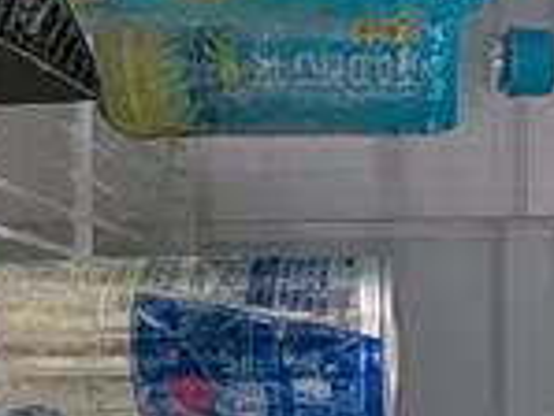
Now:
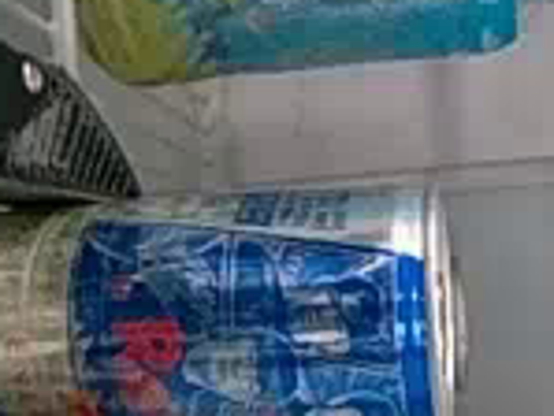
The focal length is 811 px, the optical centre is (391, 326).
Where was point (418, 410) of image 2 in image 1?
[372, 413]
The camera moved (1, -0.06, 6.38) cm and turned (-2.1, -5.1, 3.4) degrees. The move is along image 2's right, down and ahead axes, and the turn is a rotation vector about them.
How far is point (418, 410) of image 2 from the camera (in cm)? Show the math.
Match in image 1: (372, 413)
Lens distortion: small
With the camera's turn undone = (372, 413) rotated by (2.1, 5.1, -3.4) degrees = (448, 382)
Shift in x = 448 − 418 = 30 px
Pixels from centre = 448 − 391 = 57 px
Depth = (focal length × move right − pixels from centre × move ahead) / shift = (811 × 1 − 57 × 6.38) / 30 = (811 − 363.66) / 30 = 447.34 / 30 = 14.9 cm
